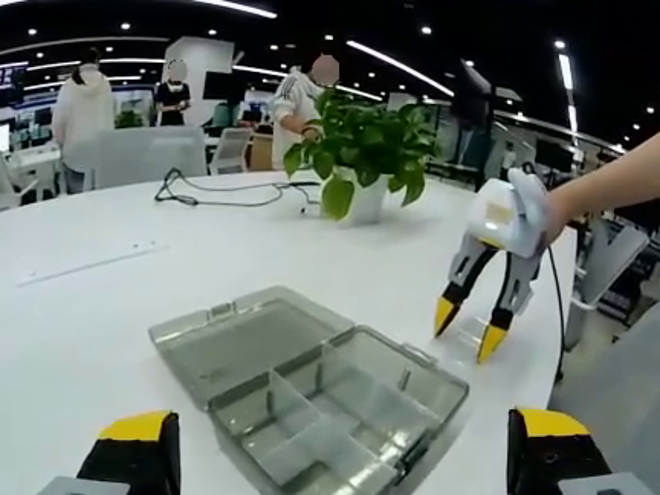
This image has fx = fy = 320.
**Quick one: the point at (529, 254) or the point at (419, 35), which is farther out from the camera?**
The point at (419, 35)

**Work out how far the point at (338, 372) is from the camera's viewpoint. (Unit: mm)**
274 mm

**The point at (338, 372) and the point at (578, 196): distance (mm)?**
317 mm

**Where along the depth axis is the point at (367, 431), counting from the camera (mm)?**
225 mm

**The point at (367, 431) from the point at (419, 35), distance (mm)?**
5199 mm

